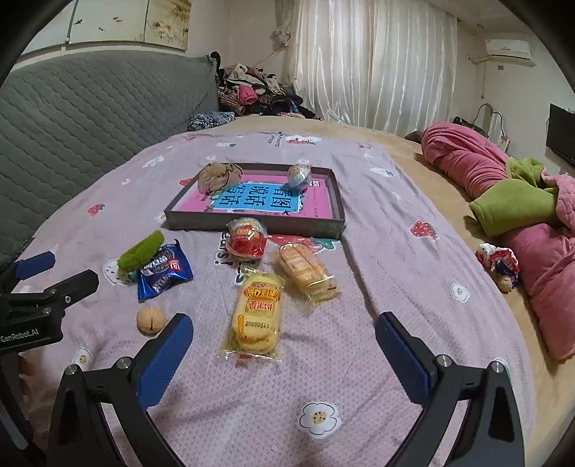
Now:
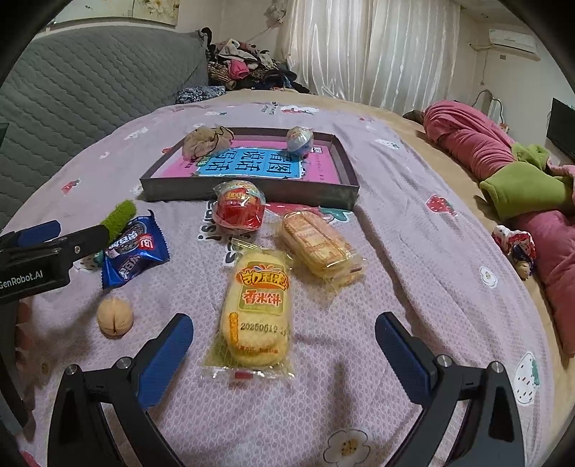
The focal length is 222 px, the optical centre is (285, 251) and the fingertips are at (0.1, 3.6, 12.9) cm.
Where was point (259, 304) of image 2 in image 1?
[258, 310]
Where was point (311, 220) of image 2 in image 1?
[300, 250]
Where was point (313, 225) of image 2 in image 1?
[301, 255]
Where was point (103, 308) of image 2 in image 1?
[143, 312]
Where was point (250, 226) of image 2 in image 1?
[255, 255]
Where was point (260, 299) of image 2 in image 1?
[259, 307]
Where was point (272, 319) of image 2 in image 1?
[266, 319]
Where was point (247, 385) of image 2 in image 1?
[248, 366]
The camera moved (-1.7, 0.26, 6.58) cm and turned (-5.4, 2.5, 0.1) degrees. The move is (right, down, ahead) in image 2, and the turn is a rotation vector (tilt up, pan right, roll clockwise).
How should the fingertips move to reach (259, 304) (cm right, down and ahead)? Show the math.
Match in image 1: (258, 310)
Lens distortion: too large to triangulate
Estimated depth ≈ 12.9 cm
Right of the camera = (x - centre x) · depth / focal length = (259 - 285) · 12.9 / 222 = -1.5 cm
Down from the camera = (y - centre y) · depth / focal length = (304 - 251) · 12.9 / 222 = 3.1 cm
Offset = (right, down, depth) - fingertips = (-1.5, 3.1, 12.9) - (0.1, 3.6, 12.9) = (-1.6, -0.5, 0.0) cm
Would closing now pinch that exact spot? yes
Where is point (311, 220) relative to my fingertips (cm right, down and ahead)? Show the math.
Match in image 1: (300, 250)
Lens distortion: small
Corrected for the turn = (300, 250) rotated by (5.4, -2.5, -0.1) degrees = (290, 229)
Shift in x = 290 - 311 = -21 px
Pixels from centre = 290 - 285 = 5 px
Depth = (focal length · move right - pixels from centre · move ahead) / shift = (222 · (-1.7) - 5 · 6.58) / (-21) = (-377.4 - 32.9) / (-21) = -410.3 / (-21) = 19.5 cm
Right of the camera = (x - centre x) · depth / focal length = (311 - 285) · 19.5 / 222 = 2.3 cm
Down from the camera = (y - centre y) · depth / focal length = (220 - 251) · 19.5 / 222 = -2.7 cm
Offset = (right, down, depth) - fingertips = (2.3, -2.7, 19.5) - (0.1, 3.6, 12.9) = (2.2, -6.3, 6.6) cm
Would closing now pinch that exact spot? no
